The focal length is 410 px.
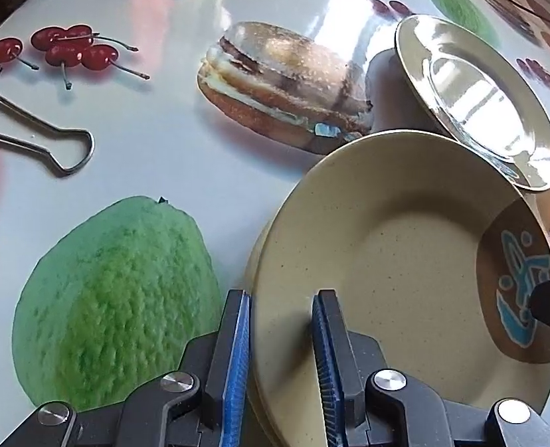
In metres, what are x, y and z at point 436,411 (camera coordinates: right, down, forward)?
(0.031, 0.037, 0.070)

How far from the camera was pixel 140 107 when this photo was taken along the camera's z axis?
168 millimetres

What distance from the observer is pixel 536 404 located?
0.460 feet

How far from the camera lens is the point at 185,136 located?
0.170 meters

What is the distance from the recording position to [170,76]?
0.181 m

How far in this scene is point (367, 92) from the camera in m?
0.219

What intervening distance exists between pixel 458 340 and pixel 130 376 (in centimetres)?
12.5

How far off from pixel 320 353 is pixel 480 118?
0.704 feet

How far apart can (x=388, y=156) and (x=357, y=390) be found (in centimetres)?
9.7

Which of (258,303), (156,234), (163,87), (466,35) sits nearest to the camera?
(258,303)

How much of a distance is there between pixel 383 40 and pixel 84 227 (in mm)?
220

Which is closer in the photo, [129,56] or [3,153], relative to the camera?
[3,153]

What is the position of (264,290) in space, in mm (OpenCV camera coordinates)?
(-3, 20, 122)

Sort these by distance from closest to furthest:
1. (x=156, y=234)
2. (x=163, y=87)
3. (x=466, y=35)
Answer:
(x=156, y=234)
(x=163, y=87)
(x=466, y=35)

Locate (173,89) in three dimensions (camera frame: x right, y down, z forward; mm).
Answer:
(-47, -62, 178)

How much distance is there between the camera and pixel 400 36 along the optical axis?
0.223 meters

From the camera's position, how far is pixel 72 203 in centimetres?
14.2

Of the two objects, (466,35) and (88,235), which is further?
(466,35)

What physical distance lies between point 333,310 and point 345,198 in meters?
0.047

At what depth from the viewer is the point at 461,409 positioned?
0.238 feet

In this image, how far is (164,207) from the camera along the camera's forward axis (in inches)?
6.07

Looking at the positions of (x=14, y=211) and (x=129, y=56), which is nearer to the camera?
(x=14, y=211)

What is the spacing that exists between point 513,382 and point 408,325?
61 millimetres
